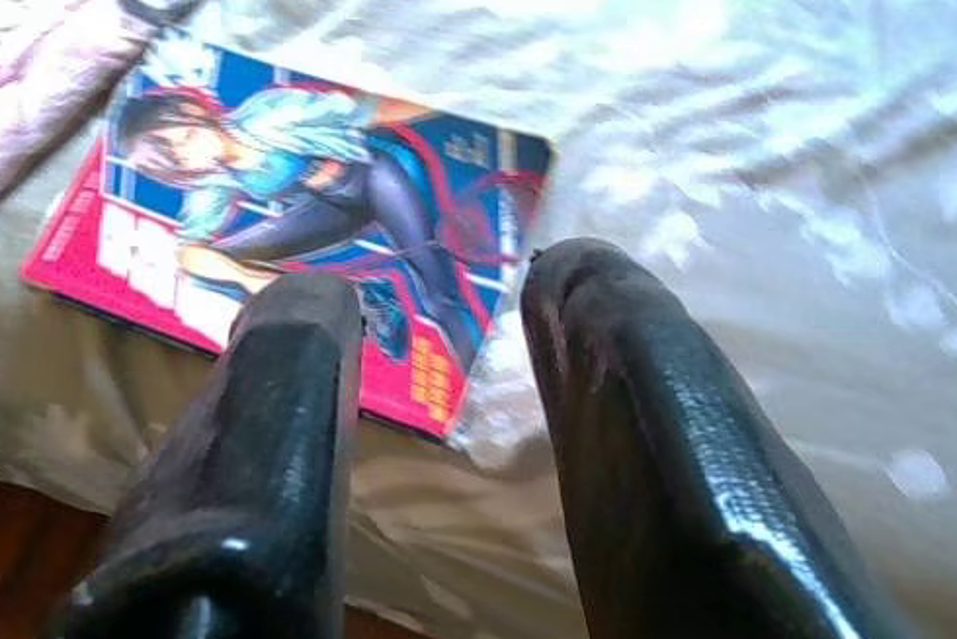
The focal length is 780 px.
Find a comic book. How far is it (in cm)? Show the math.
Position in the image: (237, 170)
Edge pixels: (98, 144), (502, 293)
Size in pixels = √((502 - 98)² + (293 - 144)²) = 431 px
Actual size ≈ 20.7 cm
Depth = focal length · actual size / size in pixels = 780 · 20.7 / 431 = 37.5 cm
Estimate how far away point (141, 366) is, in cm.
35.9
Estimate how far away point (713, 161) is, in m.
0.380
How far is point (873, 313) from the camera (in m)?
0.350
